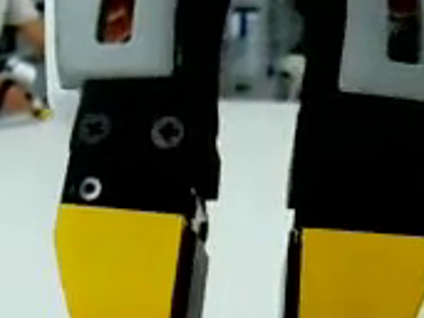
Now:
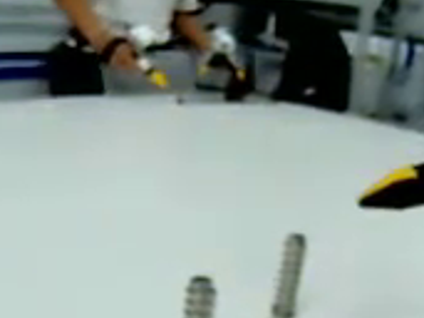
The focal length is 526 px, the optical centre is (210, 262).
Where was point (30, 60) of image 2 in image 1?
out of view
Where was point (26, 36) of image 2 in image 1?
out of view
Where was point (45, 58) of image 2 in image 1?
out of view
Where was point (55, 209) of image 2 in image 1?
out of view
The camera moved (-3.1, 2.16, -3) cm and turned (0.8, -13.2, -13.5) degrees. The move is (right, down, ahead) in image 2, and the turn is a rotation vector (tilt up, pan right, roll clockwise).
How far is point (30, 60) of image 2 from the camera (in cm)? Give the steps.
Match in image 1: out of view, so can't triangulate
Depth ~ 234.3 cm
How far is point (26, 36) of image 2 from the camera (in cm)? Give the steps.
Match in image 1: out of view, so can't triangulate
Depth ~ 226.1 cm
